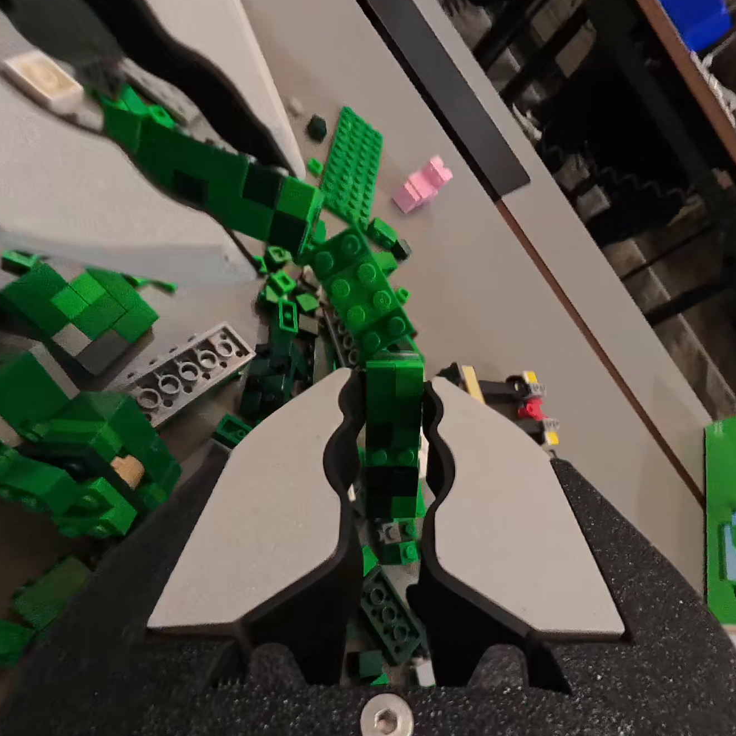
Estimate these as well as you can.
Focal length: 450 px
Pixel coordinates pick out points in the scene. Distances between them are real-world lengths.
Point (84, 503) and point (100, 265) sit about 5.3 centimeters from each other.
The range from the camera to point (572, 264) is 44.9 centimeters.
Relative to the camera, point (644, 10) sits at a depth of 125.9 centimeters.
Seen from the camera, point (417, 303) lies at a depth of 26.9 centimeters.
